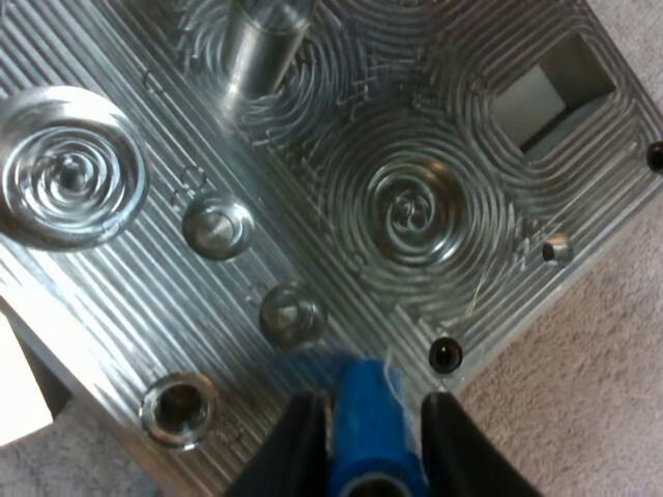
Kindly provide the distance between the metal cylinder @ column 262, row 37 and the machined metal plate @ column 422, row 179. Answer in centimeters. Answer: about 6.6 centimeters
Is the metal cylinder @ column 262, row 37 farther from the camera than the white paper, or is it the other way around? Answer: the white paper
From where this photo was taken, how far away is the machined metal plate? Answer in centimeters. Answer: about 17.9 centimeters
